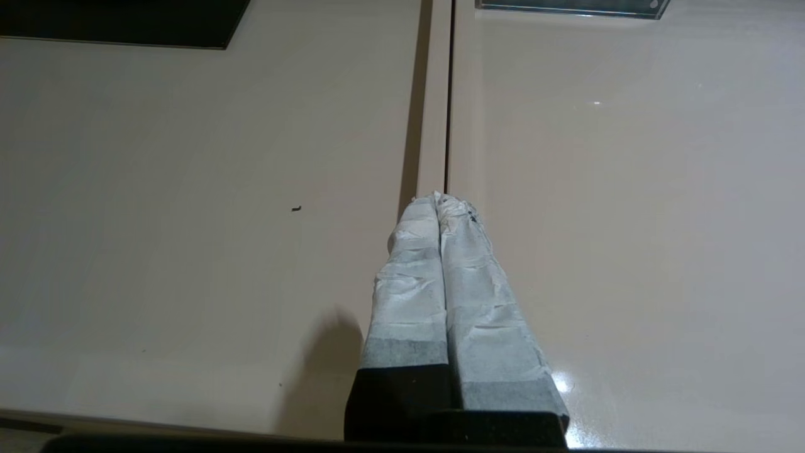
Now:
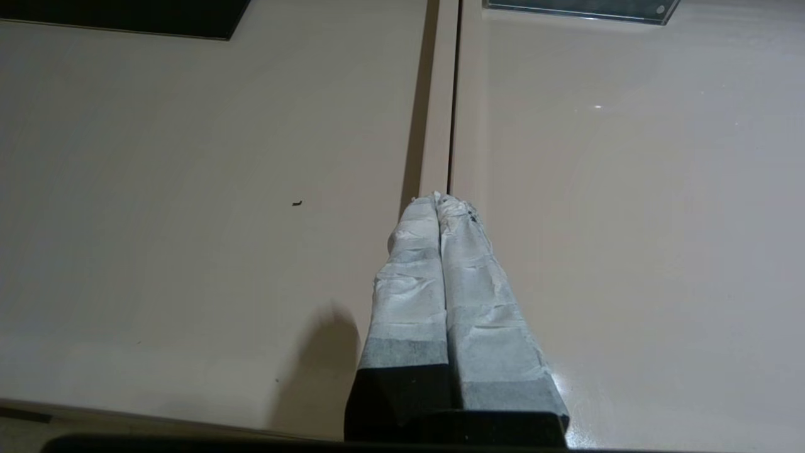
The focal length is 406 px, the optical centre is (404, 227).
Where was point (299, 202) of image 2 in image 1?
[298, 208]
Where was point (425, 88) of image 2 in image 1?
[421, 90]
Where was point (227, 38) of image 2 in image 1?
[224, 47]
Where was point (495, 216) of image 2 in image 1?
[494, 216]
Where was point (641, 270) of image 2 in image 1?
[642, 266]
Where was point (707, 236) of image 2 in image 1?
[706, 229]
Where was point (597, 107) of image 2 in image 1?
[594, 103]
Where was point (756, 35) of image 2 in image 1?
[751, 26]
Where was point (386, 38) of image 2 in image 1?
[381, 41]
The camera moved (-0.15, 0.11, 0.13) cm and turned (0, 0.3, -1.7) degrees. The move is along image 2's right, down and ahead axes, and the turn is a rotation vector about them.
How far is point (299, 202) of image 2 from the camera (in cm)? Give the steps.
In image 1: (298, 208)
Lens distortion: small
With the camera's turn undone = (298, 208) rotated by (0, -0.3, 1.7) degrees = (296, 205)
Disparity in x = 296 - 299 = -3 px, too small to triangulate
Depth ~ 24.7 cm
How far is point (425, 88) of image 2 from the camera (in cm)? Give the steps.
In image 1: (421, 90)
Lens distortion: small
With the camera's turn undone = (421, 90) rotated by (0, -0.3, 1.7) degrees = (423, 91)
Disparity in y = 91 - 88 = 3 px, too small to triangulate
Depth ~ 29.7 cm
